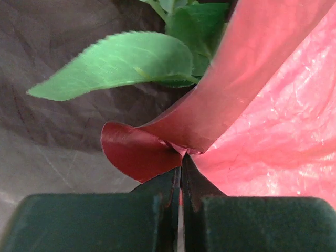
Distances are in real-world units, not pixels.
As the crow flies, the spot at x=53, y=112 to the spot at x=290, y=84 is sixteen centimetres.
From where the picture was taken, the spot at x=35, y=160 is about fourteen centimetres away.
From the lens, the spot at x=334, y=145 is about twenty centimetres away.
The distance between the lens and the spot at x=53, y=112 is thirteen centimetres.
As the crow flies, the spot at x=35, y=160 to the spot at x=84, y=116 is four centimetres.
With the spot at x=84, y=116 set to zero depth, the spot at x=253, y=132 sits at three centimetres.
From where the picture was taken, the spot at x=61, y=163 is about fourteen centimetres away.
The camera sees the spot at x=290, y=84 at a depth of sixteen centimetres.
